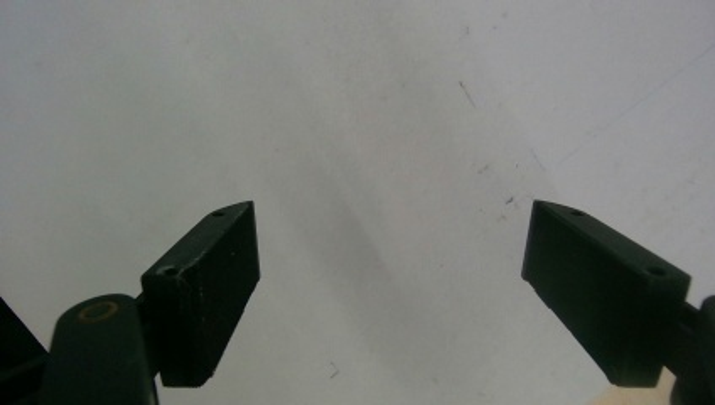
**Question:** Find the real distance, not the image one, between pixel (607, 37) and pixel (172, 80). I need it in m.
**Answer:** Roughly 0.22 meters in a straight line.

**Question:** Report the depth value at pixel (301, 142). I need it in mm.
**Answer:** 179 millimeters, roughly.

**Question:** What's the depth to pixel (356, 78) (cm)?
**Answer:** Depth: 18 centimeters.

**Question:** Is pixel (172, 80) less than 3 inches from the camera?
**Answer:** No.

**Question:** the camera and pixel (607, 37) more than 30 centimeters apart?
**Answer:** No.

